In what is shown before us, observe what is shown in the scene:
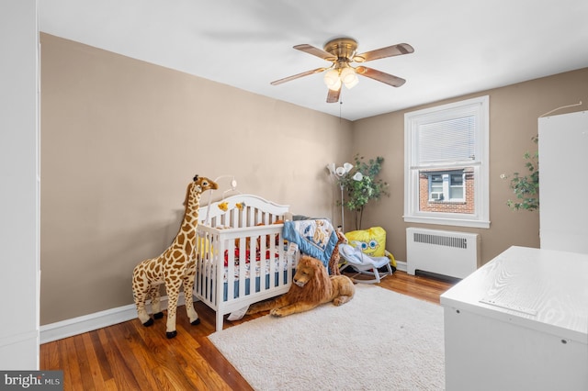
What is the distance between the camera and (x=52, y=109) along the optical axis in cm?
215

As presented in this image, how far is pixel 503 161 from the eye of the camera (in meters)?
3.20

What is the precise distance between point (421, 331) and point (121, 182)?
2856mm

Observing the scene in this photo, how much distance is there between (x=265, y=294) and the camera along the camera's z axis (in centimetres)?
262

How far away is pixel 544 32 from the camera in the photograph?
2.07 metres

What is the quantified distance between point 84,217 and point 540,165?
394 centimetres

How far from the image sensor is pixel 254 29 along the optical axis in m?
2.04

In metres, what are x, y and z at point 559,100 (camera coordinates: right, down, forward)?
(2.71, -0.97, 2.82)

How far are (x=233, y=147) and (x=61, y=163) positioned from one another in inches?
61.6

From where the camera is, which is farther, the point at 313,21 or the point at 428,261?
the point at 428,261

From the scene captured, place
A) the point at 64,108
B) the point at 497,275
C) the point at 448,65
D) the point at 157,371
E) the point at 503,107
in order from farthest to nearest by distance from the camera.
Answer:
the point at 503,107 → the point at 448,65 → the point at 64,108 → the point at 157,371 → the point at 497,275

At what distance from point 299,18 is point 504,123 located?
2722 millimetres

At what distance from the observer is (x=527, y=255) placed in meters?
1.52

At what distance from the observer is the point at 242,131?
3285mm

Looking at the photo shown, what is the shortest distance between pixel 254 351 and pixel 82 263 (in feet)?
5.23

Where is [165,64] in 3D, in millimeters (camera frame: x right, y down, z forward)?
(-1219, -1245, 2637)

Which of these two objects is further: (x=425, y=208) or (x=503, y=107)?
(x=425, y=208)

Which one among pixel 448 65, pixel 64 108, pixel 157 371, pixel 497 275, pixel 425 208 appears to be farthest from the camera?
pixel 425 208

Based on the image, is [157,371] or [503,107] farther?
[503,107]

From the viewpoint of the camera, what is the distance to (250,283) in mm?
2516

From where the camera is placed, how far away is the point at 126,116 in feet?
8.13

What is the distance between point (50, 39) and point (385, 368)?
11.2ft

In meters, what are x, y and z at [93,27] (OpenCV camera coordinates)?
(-1.47, -1.24, 2.03)
